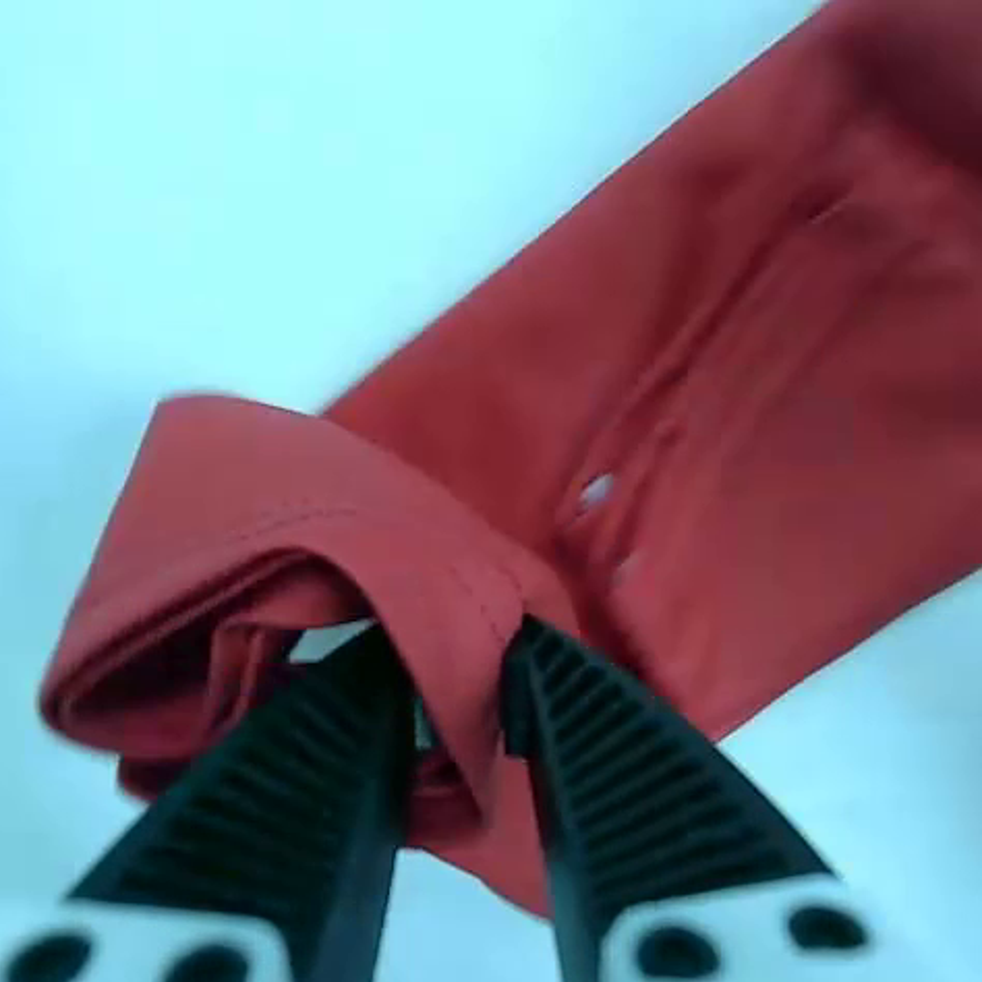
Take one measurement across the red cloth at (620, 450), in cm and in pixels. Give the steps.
Physical size ≈ 12.5 cm
Endpoints: (493, 276), (791, 684)
Size in pixels = √((791 - 493)² + (684 - 276)²) = 505 px
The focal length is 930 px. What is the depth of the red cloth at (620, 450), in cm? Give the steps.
Depth = focal length × physical size / size in pixels = 930 × 12.5 / 505 = 23.0 cm
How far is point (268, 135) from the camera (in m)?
0.23
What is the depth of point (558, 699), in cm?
11.0
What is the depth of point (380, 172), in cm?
23.4
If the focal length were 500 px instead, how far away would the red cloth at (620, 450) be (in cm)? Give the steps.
Depth = focal length × physical size / size in pixels = 500 × 12.5 / 505 = 12.4 cm
